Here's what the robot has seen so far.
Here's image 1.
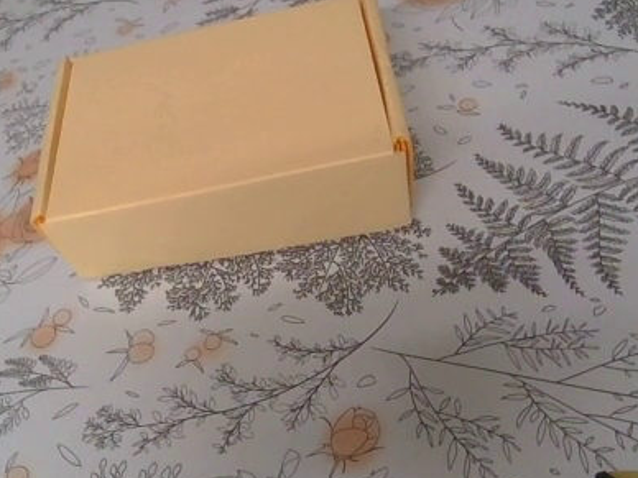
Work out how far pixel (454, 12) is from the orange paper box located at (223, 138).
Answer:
Best guess: 15.8 cm.
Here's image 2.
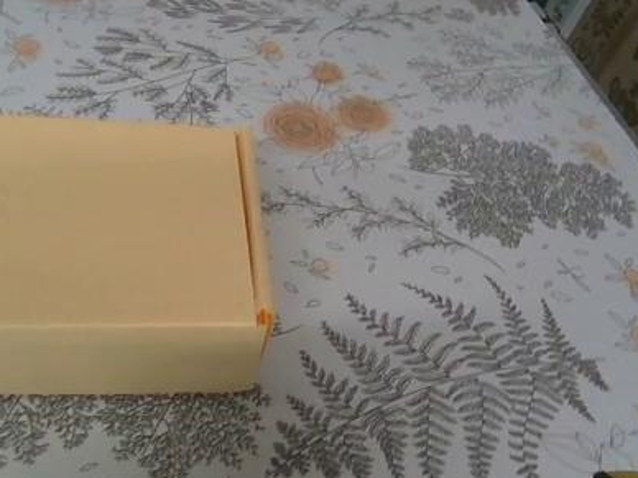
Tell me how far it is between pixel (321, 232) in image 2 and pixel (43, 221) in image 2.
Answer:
Roughly 13.1 cm.
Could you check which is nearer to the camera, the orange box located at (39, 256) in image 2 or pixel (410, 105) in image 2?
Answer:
Pretty sure it's the orange box located at (39, 256) in image 2.
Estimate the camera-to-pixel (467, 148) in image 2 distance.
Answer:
The camera is 37.4 cm from pixel (467, 148) in image 2.
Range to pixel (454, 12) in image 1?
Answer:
About 34.2 cm from the camera.
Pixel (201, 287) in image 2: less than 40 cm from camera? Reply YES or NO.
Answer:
YES
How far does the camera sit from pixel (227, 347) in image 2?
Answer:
Around 22.2 cm.
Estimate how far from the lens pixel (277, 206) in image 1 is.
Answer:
Maybe 25.3 cm.
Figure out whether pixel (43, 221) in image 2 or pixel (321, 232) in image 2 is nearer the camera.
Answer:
Pixel (43, 221) in image 2 is nearer the lens.
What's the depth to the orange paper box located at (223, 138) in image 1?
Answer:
Approximately 25.7 cm.
